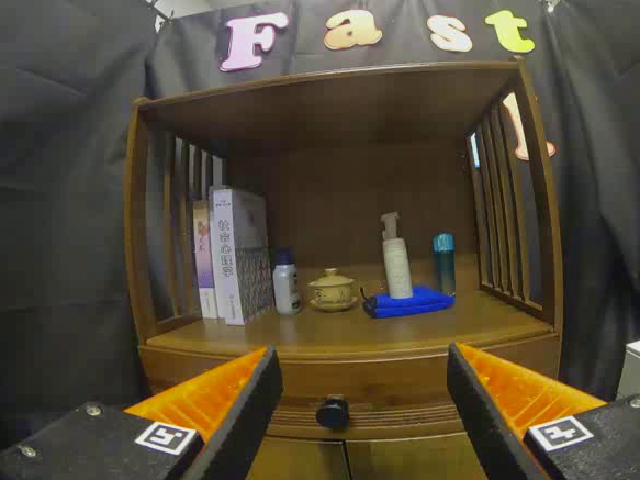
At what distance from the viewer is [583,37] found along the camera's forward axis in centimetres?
89.5

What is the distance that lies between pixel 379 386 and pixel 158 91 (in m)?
1.33

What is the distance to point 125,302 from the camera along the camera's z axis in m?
0.99

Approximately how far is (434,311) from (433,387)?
0.20 metres

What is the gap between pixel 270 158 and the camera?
2.514 ft

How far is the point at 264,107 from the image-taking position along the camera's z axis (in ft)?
1.61

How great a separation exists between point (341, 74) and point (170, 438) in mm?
446

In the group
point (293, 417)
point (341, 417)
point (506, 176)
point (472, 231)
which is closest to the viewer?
point (341, 417)

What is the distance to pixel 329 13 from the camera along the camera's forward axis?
4.099ft

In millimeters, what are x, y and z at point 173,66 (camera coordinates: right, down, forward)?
(-615, -768, 1202)

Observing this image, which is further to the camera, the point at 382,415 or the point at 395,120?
the point at 395,120

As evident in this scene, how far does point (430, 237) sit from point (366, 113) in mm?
324

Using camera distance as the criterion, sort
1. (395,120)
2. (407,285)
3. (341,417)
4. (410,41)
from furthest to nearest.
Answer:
(410,41) → (407,285) → (395,120) → (341,417)

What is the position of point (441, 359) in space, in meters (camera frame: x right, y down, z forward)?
(0.131, 0.158, 0.368)

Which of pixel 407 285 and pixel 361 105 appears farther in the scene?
pixel 407 285

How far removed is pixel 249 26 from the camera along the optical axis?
1250 millimetres

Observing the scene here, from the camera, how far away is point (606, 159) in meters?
0.89

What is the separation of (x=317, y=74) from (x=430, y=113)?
9.10 inches

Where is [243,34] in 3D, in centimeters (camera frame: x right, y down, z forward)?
(-35.2, -96.3, 124.8)

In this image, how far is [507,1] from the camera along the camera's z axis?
1.13 metres

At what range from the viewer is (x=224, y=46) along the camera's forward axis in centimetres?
125.5

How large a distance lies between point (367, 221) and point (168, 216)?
389 millimetres

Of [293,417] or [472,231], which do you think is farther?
[472,231]
